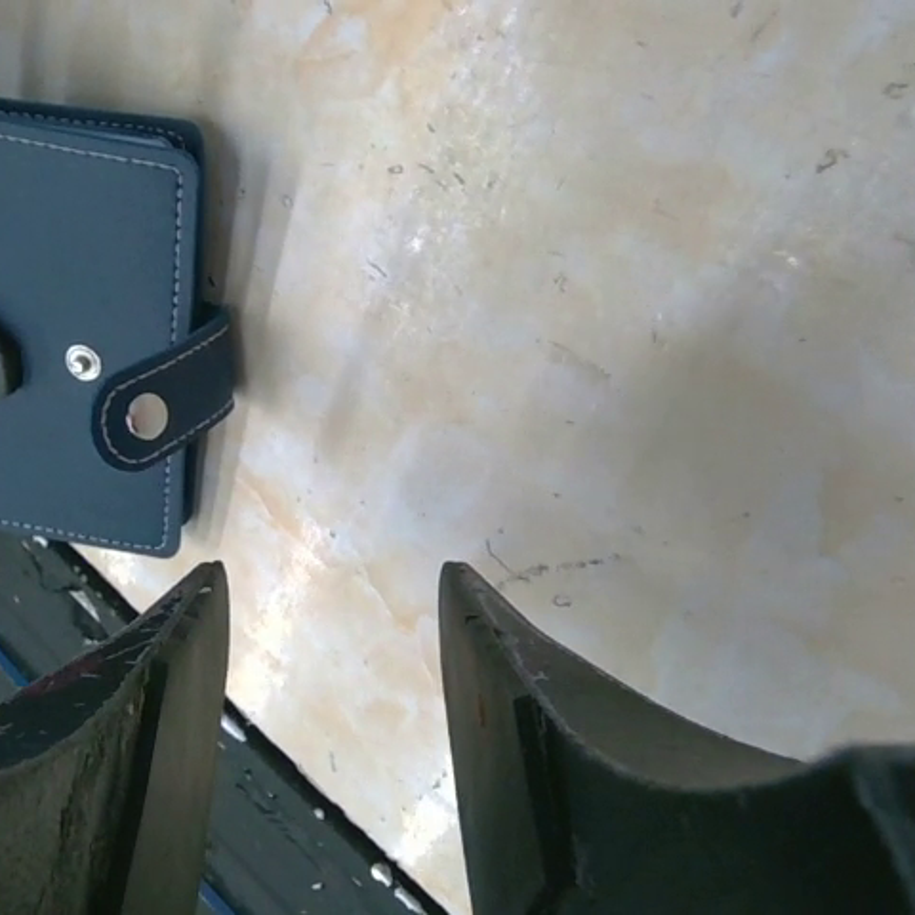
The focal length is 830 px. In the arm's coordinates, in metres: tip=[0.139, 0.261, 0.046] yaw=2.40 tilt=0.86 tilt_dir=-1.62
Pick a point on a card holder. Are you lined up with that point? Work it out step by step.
Card holder: pixel (44, 195)
Where the gripper would land if lowered straight down: (438, 526)
Gap right in the image ≈ -0.078 m
Gap up in the image ≈ 0.069 m
Image right, in the arm's axes = (cos(yaw), sin(yaw)) = (cos(2.40), sin(2.40)) = (-0.737, 0.675)
Image up, in the arm's axes = (-sin(yaw), cos(yaw)) = (-0.675, -0.737)
Move = gap right × image right + gap up × image up = -0.078 × (-0.737, 0.675) + 0.069 × (-0.675, -0.737) = (0.011, -0.104) m
Target = tip + move = (0.139, 0.261) + (0.011, -0.104) = (0.150, 0.157) m
Length of the move = √(0.011² + (-0.104)²) = 0.105 m
Lined up (within 0.02 m)? 0.105 ≥ 0.02, so no
